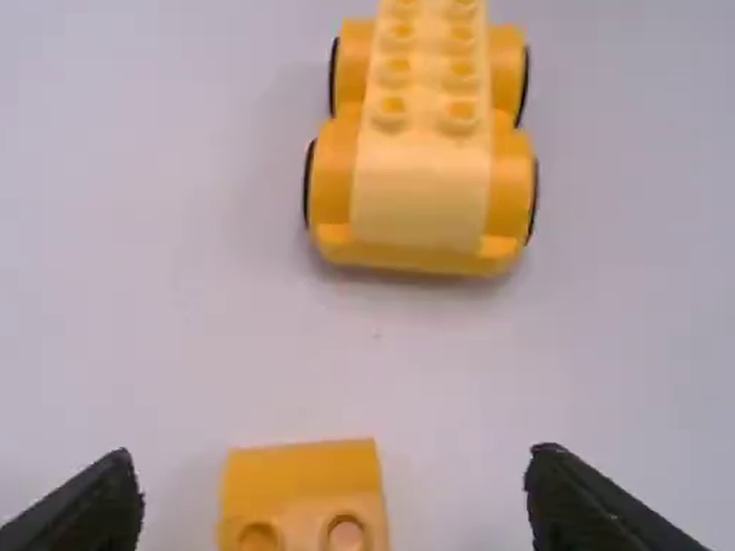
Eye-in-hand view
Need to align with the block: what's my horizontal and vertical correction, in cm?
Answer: Left: 0.5 cm / down: 1.8 cm
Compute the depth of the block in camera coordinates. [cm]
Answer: Approx. 10.4 cm
